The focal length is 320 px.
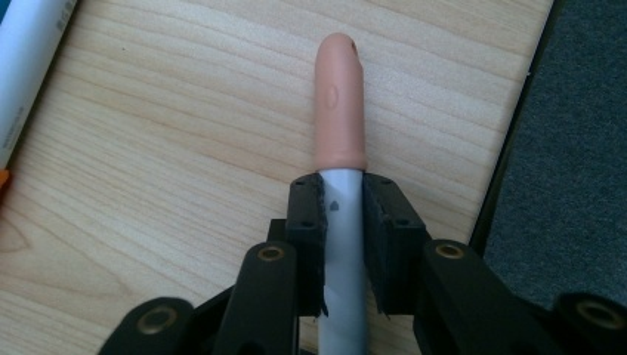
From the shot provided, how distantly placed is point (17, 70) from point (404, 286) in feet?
0.457

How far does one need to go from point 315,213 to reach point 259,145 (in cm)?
5.0

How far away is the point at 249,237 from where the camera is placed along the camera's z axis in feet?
0.371

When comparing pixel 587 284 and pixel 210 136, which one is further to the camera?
pixel 587 284

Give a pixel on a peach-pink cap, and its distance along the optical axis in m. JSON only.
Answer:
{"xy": [340, 111], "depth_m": 0.090}

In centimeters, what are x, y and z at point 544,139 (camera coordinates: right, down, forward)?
(55.6, -9.0, 76.4)

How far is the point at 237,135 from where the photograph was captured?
0.117m

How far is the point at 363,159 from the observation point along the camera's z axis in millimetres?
90

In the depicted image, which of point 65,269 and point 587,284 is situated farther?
point 587,284

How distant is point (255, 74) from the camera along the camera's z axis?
0.120 metres

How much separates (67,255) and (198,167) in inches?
2.18

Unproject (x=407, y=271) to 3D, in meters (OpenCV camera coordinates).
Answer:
(0.021, 0.021, 0.072)

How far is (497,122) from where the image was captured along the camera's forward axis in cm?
11.7

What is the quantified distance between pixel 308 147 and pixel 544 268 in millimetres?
847

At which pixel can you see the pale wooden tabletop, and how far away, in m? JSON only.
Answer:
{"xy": [170, 148], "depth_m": 0.117}

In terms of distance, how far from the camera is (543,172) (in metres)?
0.756

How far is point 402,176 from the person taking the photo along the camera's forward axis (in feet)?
0.377

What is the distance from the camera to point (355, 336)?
3.28 inches

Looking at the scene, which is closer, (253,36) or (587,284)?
(253,36)
